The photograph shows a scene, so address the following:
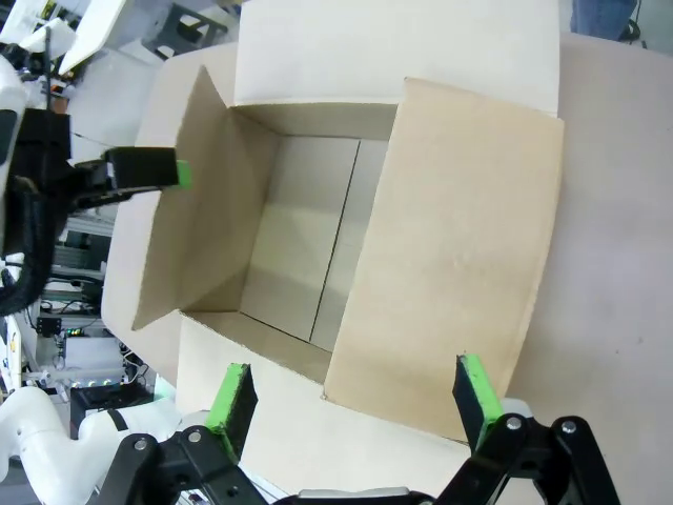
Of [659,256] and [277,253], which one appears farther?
[277,253]

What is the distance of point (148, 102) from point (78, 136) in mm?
3405

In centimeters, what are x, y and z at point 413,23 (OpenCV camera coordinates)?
(6.5, -20.2, 27.5)

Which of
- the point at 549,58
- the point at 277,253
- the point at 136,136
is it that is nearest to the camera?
the point at 549,58

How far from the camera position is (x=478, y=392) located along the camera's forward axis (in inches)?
4.46

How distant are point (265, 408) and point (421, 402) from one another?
0.169 m

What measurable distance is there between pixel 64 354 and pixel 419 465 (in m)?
2.252

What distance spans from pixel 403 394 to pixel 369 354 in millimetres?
37

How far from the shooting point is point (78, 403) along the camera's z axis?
5.193ft

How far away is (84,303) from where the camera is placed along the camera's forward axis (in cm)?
194.5

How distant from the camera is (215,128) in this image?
1.264ft

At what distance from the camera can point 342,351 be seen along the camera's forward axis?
0.858 ft

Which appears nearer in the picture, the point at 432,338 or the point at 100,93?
the point at 432,338

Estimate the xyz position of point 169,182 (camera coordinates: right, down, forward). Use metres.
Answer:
(-0.116, -0.055, 0.243)

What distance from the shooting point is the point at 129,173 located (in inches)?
8.33

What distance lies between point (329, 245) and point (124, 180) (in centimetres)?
25.7

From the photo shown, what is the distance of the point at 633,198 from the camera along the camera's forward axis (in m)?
0.276

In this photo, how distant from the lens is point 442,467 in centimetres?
25.7

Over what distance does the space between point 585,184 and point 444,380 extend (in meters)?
0.230

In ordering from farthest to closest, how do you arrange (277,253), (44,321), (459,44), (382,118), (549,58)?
1. (44,321)
2. (277,253)
3. (382,118)
4. (459,44)
5. (549,58)

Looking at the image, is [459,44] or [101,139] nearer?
[459,44]

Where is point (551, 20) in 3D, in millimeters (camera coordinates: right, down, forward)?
(162, -183, 215)

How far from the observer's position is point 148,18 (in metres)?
1.785
